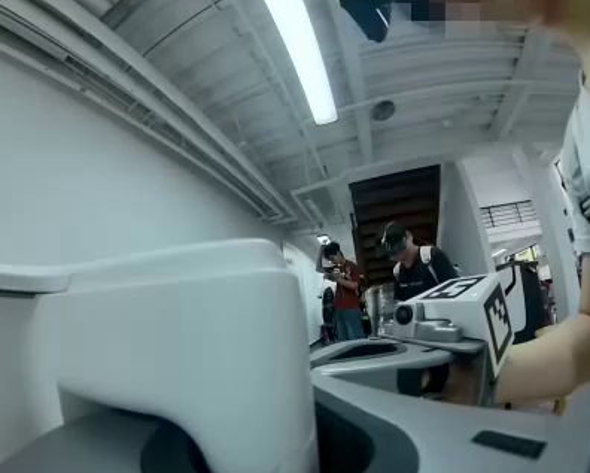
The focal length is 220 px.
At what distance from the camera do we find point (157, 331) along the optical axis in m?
0.055

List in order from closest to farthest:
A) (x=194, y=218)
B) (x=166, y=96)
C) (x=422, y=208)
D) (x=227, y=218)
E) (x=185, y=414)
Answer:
(x=185, y=414) < (x=166, y=96) < (x=194, y=218) < (x=227, y=218) < (x=422, y=208)

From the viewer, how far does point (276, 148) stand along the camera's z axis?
2390mm

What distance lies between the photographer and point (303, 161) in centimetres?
260.3

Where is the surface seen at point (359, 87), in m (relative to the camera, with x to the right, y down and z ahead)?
(0.546, -1.241, 1.721)

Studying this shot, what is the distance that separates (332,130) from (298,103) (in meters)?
0.495

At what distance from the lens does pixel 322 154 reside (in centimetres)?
252.6

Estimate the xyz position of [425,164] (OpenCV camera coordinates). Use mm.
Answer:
(1610, -913, 2615)

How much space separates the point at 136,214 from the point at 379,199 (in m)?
2.935

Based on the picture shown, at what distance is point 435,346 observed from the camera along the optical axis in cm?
12.9

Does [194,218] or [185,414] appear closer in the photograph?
[185,414]

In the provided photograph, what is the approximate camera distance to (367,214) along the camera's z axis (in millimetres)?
3251

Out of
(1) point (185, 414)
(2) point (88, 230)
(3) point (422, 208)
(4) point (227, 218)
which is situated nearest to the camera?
(1) point (185, 414)

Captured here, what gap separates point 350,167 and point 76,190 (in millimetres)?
2693

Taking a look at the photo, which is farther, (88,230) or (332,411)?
(88,230)

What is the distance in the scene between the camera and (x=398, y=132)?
2379mm

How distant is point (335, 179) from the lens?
2.757 metres

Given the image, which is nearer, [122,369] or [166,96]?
[122,369]

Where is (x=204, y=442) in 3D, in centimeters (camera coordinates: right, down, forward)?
(-2.7, 6.4, 4.9)

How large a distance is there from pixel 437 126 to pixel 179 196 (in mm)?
2776

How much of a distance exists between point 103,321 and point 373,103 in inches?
92.00

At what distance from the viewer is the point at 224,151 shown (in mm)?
1940

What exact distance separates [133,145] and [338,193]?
2449 mm
